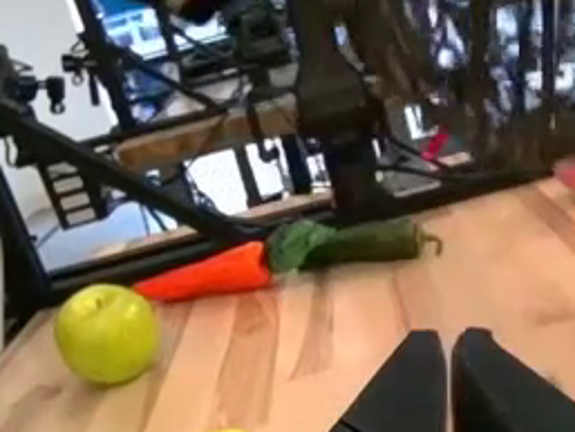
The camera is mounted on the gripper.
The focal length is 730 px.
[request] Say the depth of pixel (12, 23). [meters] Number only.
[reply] 4.020
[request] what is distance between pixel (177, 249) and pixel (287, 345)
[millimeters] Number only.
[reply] 302
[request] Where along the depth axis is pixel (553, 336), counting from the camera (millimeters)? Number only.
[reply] 455
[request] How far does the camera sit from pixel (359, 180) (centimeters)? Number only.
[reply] 76.9
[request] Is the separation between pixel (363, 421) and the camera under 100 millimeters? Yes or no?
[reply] Yes
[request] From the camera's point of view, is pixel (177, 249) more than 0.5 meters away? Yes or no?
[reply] Yes
